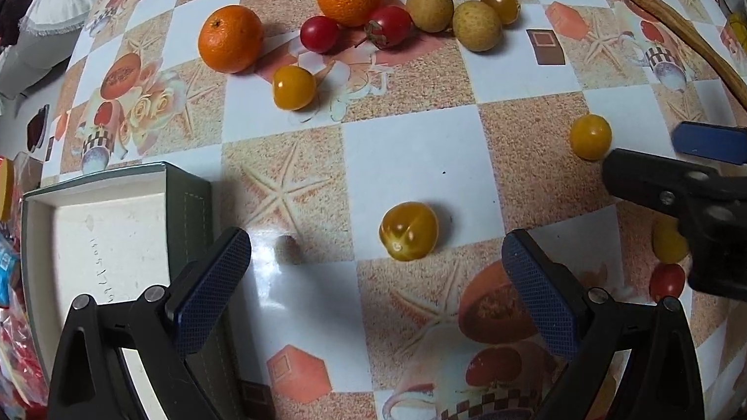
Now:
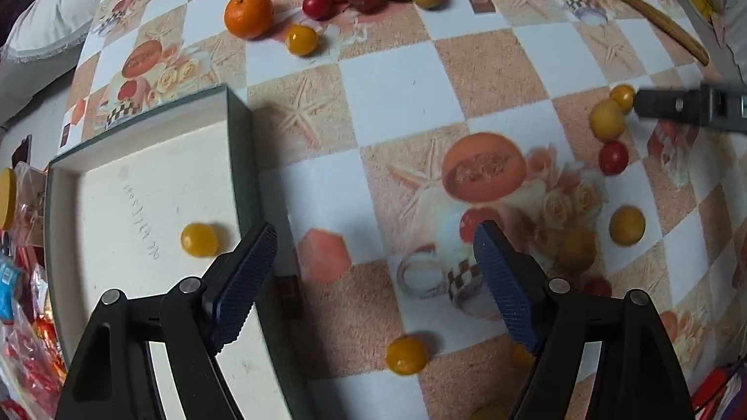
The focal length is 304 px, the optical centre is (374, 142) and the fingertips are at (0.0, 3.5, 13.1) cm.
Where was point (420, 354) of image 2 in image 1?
out of view
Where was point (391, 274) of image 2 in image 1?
[377, 407]
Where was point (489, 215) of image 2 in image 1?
[507, 357]
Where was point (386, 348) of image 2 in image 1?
out of view
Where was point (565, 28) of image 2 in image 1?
[644, 94]
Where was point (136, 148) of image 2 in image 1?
[99, 198]
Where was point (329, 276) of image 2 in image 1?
[305, 397]
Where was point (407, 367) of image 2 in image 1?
out of view
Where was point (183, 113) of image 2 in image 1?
[134, 181]
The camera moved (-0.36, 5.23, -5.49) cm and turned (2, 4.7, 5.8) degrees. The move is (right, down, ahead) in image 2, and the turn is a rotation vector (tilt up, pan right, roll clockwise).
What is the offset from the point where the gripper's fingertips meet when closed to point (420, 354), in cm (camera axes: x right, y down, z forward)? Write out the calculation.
Same point in image 1: out of view, so can't triangulate
Depth ≈ 12.0 cm
Right of the camera ≈ 2.2 cm
Down from the camera ≈ 10.3 cm
Offset = (right, down, depth) - fingertips = (2.2, 10.3, 12.0) - (0.0, 3.5, 13.1) = (2.2, 6.8, -1.1) cm
Between the fingers? no
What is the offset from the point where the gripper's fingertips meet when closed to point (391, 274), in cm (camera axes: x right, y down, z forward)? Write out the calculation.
Same point in image 1: (377, 407)
Lens distortion: too large to triangulate
Depth ≈ 14.9 cm
Right of the camera ≈ 0.9 cm
Down from the camera ≈ 7.0 cm
Offset = (right, down, depth) - fingertips = (0.9, 7.0, 14.9) - (0.0, 3.5, 13.1) = (0.9, 3.5, 1.8) cm
Between the fingers? no
